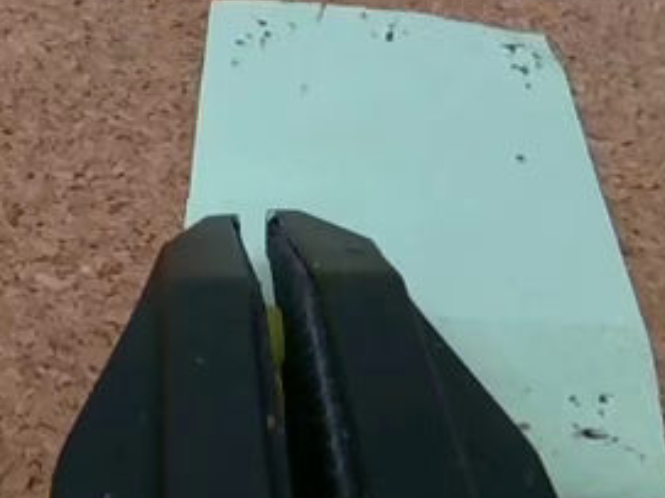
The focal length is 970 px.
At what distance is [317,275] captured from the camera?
0.086 m

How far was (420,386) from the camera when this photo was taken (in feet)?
0.247

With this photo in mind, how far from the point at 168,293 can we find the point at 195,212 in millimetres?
36

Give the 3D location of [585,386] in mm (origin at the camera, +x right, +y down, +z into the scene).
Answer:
(26, 14, 111)

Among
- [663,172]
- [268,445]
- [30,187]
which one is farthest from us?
[663,172]

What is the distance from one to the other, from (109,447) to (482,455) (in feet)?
0.085

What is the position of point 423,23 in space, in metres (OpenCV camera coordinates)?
(0.013, -0.034, 0.149)

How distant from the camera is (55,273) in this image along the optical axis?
0.107m

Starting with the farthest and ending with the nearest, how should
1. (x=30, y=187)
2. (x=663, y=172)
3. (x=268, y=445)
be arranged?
1. (x=663, y=172)
2. (x=30, y=187)
3. (x=268, y=445)

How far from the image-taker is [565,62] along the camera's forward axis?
0.149 m

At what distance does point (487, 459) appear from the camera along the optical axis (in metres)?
0.071

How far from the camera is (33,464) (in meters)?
0.093

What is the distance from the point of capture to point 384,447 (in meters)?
0.069

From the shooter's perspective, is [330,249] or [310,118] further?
[310,118]

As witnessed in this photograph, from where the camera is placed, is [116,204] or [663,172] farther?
[663,172]

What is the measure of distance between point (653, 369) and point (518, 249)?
1.9cm

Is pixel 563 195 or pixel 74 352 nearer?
pixel 74 352

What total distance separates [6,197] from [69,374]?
26 mm

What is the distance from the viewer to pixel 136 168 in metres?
0.120

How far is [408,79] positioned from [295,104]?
0.058 ft

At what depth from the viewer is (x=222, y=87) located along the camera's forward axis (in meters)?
0.132

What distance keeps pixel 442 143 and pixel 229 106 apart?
2.9 cm

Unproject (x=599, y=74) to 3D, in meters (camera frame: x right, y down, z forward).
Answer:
(0.038, -0.026, 0.148)
